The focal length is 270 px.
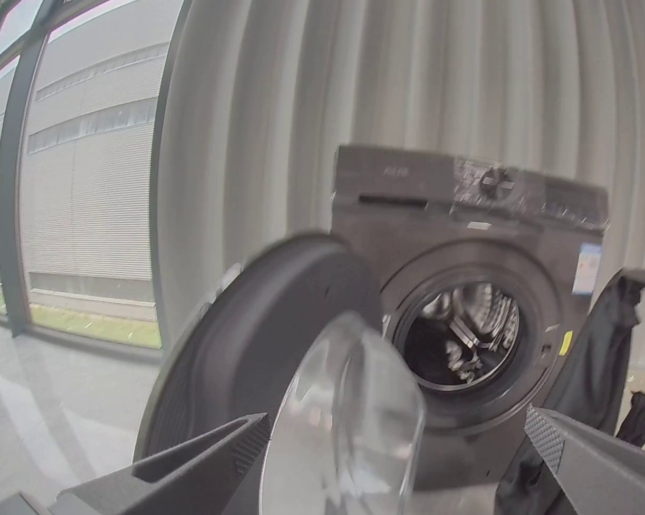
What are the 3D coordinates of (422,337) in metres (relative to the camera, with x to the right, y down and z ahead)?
(0.311, 0.258, 0.807)

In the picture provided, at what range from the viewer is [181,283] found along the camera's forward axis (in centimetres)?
97.0

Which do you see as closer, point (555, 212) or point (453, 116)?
point (555, 212)

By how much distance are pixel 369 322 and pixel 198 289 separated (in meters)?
0.770

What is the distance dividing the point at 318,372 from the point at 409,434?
22.0cm

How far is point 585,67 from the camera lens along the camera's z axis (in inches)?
25.98

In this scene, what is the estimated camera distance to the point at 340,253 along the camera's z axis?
26.9cm

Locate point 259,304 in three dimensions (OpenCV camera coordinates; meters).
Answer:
(-0.040, 0.029, 0.173)

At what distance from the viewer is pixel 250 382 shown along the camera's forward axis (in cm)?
16.0

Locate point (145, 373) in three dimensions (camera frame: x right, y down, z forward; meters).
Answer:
(-0.861, 0.518, 1.166)

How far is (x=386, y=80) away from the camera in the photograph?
81.6 centimetres

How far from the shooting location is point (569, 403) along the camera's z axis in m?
0.230

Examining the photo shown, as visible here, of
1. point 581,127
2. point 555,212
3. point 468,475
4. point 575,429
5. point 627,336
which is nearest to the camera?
point 575,429

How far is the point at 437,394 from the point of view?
556mm

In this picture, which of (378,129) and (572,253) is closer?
(572,253)

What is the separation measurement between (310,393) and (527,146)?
1.019 metres

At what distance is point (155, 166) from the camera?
0.948 m

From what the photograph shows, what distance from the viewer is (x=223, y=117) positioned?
2.790 feet

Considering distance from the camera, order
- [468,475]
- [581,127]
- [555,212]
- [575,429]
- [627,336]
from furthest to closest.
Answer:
[581,127], [468,475], [555,212], [627,336], [575,429]

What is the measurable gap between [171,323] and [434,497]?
3.473ft

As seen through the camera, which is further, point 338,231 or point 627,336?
point 338,231

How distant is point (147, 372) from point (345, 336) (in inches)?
51.95

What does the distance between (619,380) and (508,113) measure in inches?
37.51
